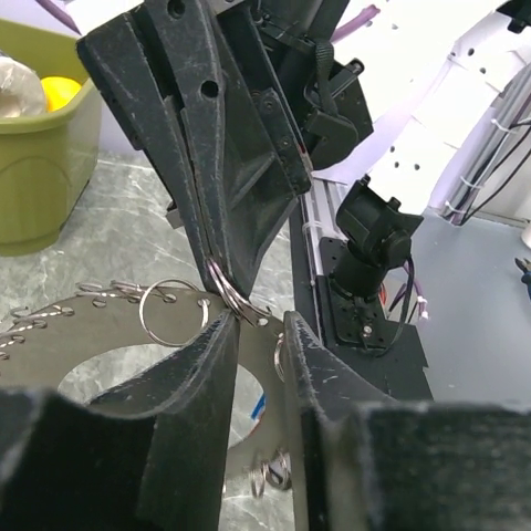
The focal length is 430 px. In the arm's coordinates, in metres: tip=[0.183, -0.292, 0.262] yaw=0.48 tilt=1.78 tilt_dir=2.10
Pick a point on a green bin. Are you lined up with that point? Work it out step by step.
Green bin: at (7, 179)
Where the gripper would land, going straight down: (257, 327)
Offset right in the image: about -0.226 m
Offset up in the image: about 0.255 m
Image right, in the arm's axes = (cos(yaw), sin(yaw)) = (cos(0.48), sin(0.48)) = (0.887, 0.462)
Image up, in the arm's axes = (-sin(yaw), cos(yaw)) = (-0.462, 0.887)
Move = offset right * image right + offset up * image up = -0.226 * (0.887, 0.462) + 0.255 * (-0.462, 0.887) = (-0.318, 0.122) m
New position = tip + move = (0.183, -0.292) + (-0.318, 0.122) = (-0.135, -0.170) m
Length of the move = sqrt((-0.318)^2 + 0.122^2) = 0.341 m
Lined up (within 0.02 m)? 0.341 >= 0.02, so no
